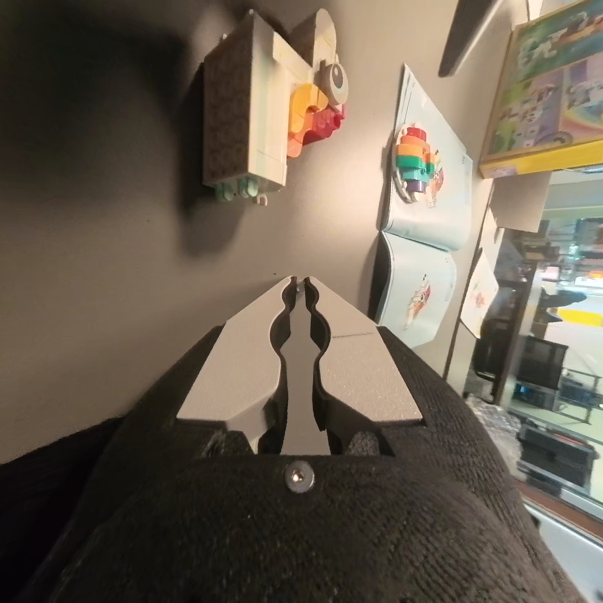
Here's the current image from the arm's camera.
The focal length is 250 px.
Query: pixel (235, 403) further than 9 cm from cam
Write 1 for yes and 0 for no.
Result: 0
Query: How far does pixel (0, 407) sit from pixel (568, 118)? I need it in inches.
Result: Around 20.5 in.
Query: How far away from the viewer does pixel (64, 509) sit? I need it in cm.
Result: Its depth is about 9.3 cm.
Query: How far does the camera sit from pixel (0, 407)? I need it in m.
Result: 0.081 m or so.
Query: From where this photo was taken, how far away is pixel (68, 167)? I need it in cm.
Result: It's roughly 8.2 cm from the lens.
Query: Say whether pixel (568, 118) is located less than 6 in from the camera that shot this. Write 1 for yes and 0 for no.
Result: 0
